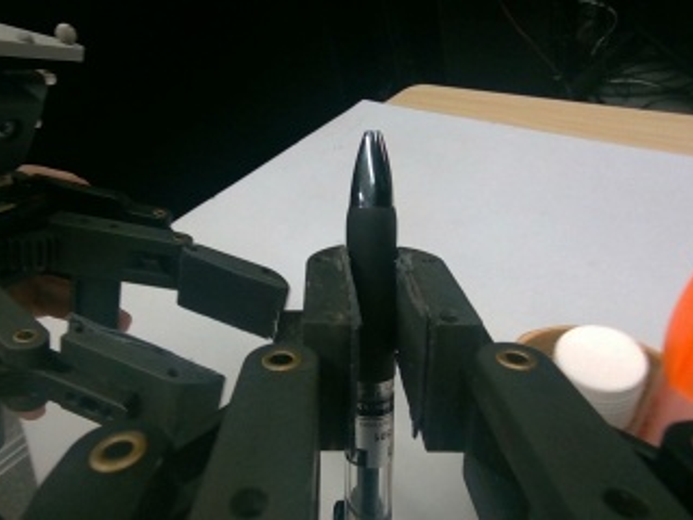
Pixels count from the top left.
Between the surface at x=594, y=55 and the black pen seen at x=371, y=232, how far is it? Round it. approximately 1.94 metres
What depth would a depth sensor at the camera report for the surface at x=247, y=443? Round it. approximately 0.05 metres
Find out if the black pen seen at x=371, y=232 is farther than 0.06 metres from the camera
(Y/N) Y
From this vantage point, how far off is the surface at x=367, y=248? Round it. approximately 0.09 metres
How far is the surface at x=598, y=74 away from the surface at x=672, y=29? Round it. approximately 0.23 metres
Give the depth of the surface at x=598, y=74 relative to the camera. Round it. approximately 1.65 metres
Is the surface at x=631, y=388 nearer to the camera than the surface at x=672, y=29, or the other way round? the surface at x=631, y=388
